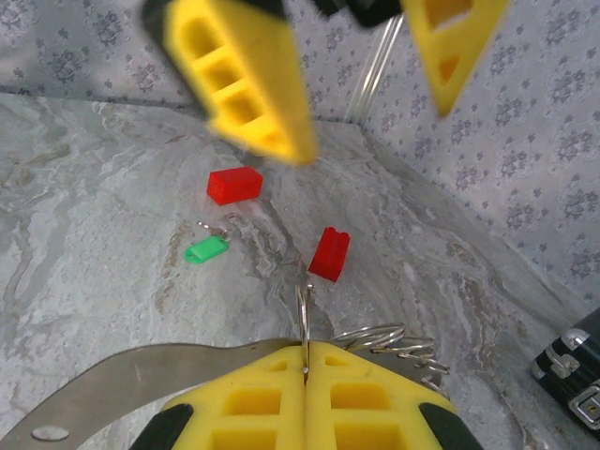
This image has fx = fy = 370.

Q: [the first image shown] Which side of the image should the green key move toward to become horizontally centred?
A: right
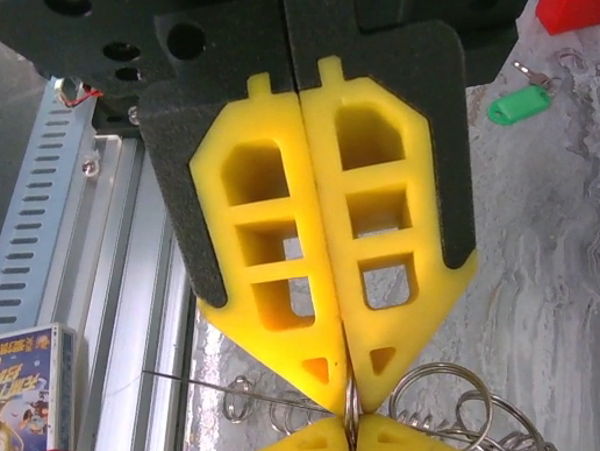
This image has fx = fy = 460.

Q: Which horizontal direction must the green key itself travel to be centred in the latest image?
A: left
